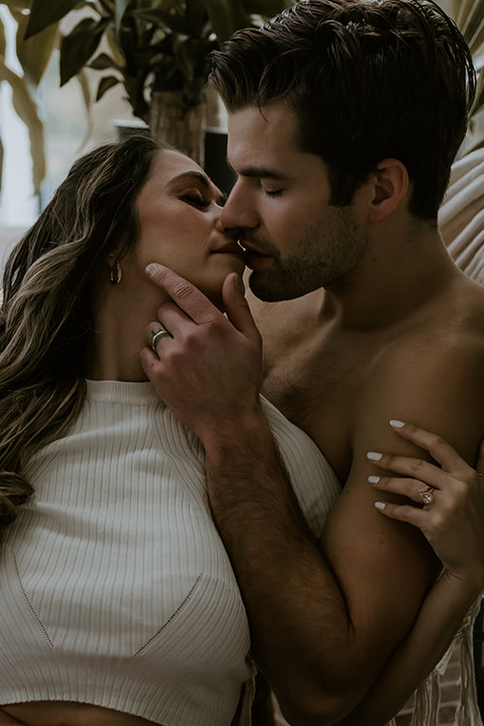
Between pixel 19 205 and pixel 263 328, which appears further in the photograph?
pixel 19 205

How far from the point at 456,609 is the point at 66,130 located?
113 inches

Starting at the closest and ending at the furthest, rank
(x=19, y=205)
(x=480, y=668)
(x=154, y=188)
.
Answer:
(x=154, y=188)
(x=480, y=668)
(x=19, y=205)

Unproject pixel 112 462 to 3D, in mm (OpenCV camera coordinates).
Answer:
(-125, 97, 1236)

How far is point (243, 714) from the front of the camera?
1.38 m

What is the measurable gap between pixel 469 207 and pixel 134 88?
746 millimetres

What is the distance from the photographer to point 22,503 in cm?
120

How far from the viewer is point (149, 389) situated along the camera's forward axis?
1312mm

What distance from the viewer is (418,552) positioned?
1280 mm

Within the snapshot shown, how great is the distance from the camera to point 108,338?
133 centimetres

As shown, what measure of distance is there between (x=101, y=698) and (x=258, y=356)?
39 cm

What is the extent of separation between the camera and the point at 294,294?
140cm

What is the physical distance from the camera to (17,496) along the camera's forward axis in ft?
3.92

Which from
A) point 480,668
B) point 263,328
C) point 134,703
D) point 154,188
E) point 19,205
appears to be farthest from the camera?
point 19,205

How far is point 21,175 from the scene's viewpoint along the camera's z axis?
396 cm

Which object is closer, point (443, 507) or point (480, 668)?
point (443, 507)

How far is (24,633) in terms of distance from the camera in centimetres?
114

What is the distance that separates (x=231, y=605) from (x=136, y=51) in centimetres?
130

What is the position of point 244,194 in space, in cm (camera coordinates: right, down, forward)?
(0, -18, 137)

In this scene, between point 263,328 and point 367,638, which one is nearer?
point 367,638

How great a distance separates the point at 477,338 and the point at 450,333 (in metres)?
0.03

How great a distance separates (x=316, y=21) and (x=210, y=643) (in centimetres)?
66

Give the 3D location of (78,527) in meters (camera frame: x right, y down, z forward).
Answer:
(-0.15, 0.15, 1.18)
